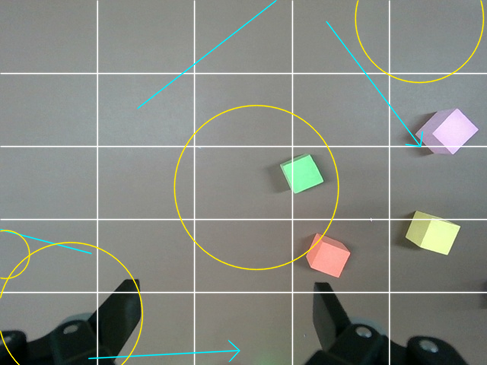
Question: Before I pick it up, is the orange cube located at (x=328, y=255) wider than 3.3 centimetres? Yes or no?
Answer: Yes

